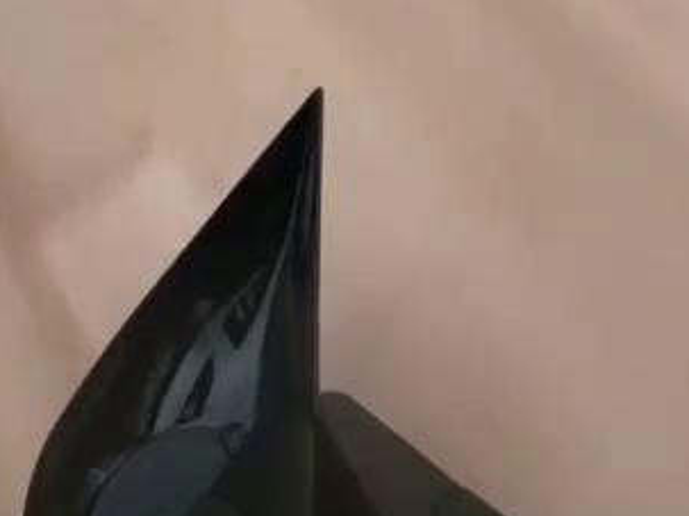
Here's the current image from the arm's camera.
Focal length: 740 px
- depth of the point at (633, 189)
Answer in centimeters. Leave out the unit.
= 16.1
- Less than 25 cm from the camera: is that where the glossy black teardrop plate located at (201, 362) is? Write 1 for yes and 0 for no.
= 1
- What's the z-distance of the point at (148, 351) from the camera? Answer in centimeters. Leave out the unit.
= 10.9
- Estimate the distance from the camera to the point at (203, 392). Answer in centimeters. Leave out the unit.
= 10.6
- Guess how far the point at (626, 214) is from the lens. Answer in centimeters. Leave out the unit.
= 16.0
